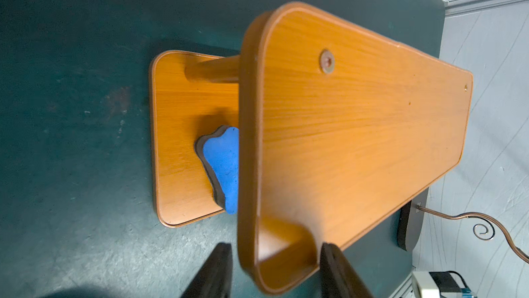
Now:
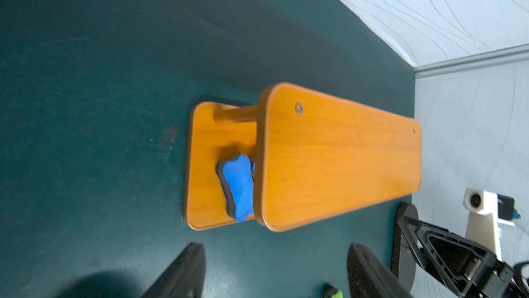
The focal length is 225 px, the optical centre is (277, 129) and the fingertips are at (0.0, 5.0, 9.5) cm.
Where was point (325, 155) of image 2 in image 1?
[365, 143]
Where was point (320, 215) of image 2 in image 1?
[352, 238]
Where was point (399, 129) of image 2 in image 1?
[451, 87]
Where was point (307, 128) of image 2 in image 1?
[338, 100]
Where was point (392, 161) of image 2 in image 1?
[442, 134]
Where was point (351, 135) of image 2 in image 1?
[400, 103]
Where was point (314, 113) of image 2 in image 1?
[351, 69]
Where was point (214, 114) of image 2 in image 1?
[186, 70]
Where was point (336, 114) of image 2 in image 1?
[383, 70]
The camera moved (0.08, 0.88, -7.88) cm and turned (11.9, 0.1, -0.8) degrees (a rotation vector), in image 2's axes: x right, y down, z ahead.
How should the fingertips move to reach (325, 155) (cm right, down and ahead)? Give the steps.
In image 1: (365, 143)
Lens distortion: small
Corrected for the turn = (365, 143) rotated by (-11.9, -0.1, 0.8) degrees = (367, 192)
Parallax in x = 367 - 325 = 42 px
Pixels from centre = 367 - 277 = 90 px
Depth = (focal length * move right - pixels from centre * move ahead) / parallax = (225 * 0.08 - 90 * (-7.88)) / 42 = (18 - (-709.2)) / 42 = 727.2 / 42 = 17.3 cm
Right of the camera ≈ 3.7 cm
Down from the camera ≈ 1.8 cm
Offset = (right, down, depth) - fingertips = (3.7, 1.8, 17.3) - (0.0, 5.0, 9.5) = (3.7, -3.2, 7.8) cm
Between the fingers? no
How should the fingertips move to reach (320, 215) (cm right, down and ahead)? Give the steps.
In image 1: (352, 238)
Lens distortion: small
Corrected for the turn = (352, 238) rotated by (-11.9, -0.1, 0.8) degrees = (360, 304)
Parallax in y = 304 - 215 = 89 px
Pixels from centre = 304 - 129 = 175 px
Depth = (focal length * move down - pixels from centre * move ahead) / parallax = (225 * 0.88 - 175 * (-7.88)) / 89 = (198 - (-1379)) / 89 = 1577 / 89 = 17.7 cm
Right of the camera ≈ 3.4 cm
Down from the camera ≈ 6.4 cm
Offset = (right, down, depth) - fingertips = (3.4, 6.4, 17.7) - (0.0, 5.0, 9.5) = (3.4, 1.4, 8.2) cm
Between the fingers? no
